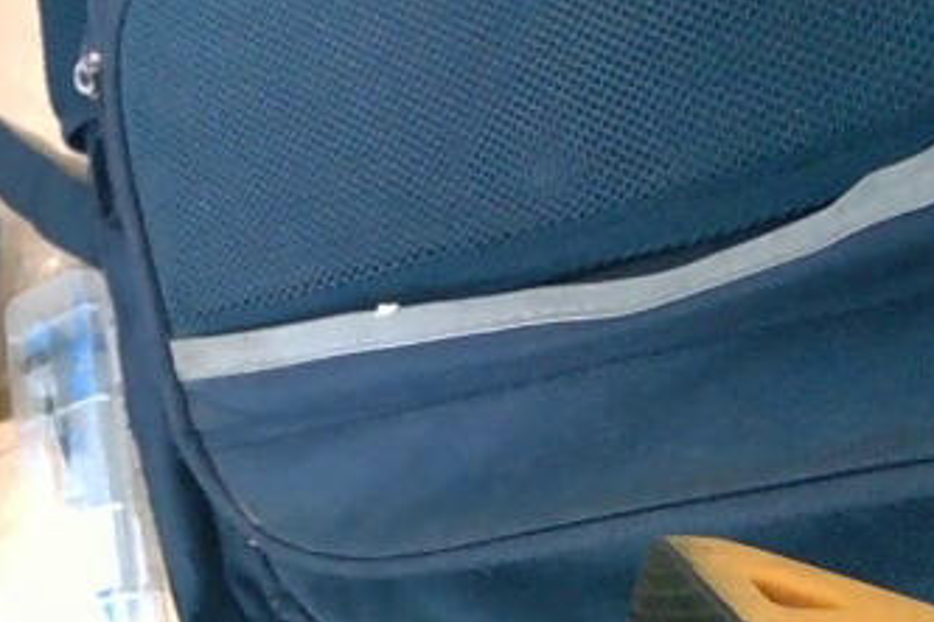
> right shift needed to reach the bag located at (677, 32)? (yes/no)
Yes.
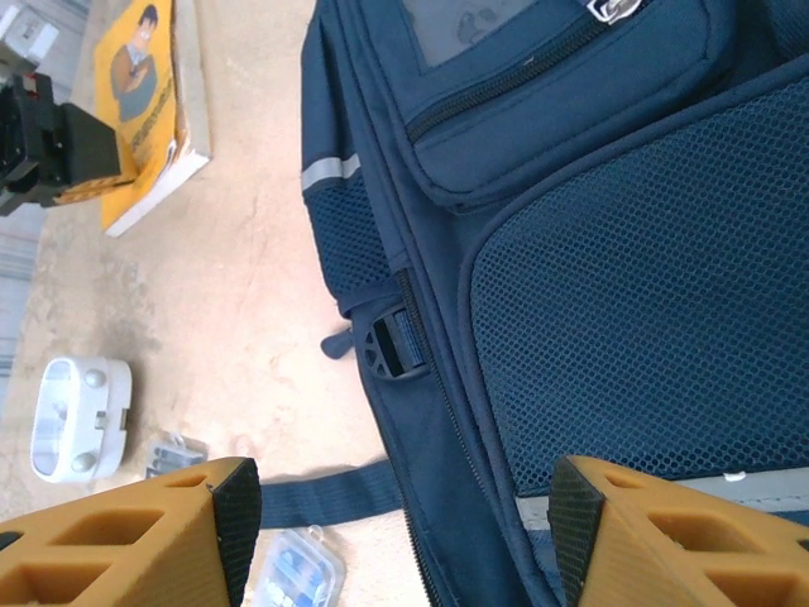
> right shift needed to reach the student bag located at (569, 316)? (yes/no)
Yes.
